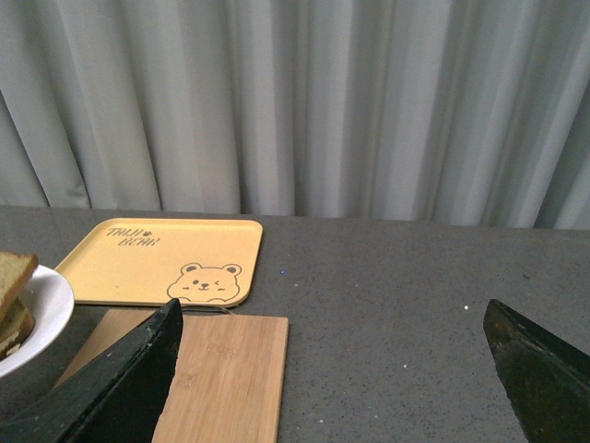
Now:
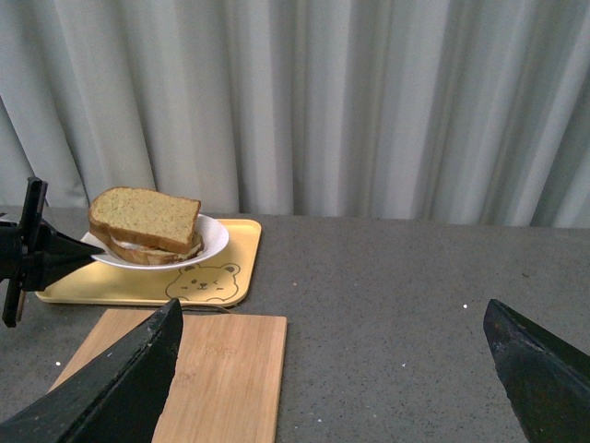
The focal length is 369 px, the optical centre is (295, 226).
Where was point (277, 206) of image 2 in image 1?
[278, 207]
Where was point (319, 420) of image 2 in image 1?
[321, 421]
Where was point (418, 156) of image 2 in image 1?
[420, 157]
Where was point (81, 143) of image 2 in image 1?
[83, 143]
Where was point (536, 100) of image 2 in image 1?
[538, 102]
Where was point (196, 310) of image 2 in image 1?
[198, 311]
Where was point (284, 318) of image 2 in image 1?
[285, 319]
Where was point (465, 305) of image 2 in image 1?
[466, 307]
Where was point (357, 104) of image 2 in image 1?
[358, 106]
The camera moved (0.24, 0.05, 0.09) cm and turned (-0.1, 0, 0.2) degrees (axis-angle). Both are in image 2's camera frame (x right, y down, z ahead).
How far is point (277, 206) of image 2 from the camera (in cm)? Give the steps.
In image 1: (278, 207)
Lens distortion: small
Corrected for the turn = (278, 207) rotated by (0.1, 0, -0.2) degrees = (278, 206)
Shift in x = 278 - 277 = 1 px, too small to triangulate
Depth by eye ≈ 71.8 cm
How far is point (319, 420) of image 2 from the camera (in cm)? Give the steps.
In image 1: (321, 421)
Lens distortion: small
Corrected for the turn = (321, 421) rotated by (0.1, 0, -0.2) degrees = (322, 420)
Shift in x = 322 - 319 = 3 px, too small to triangulate
Depth by eye ≈ 35.9 cm
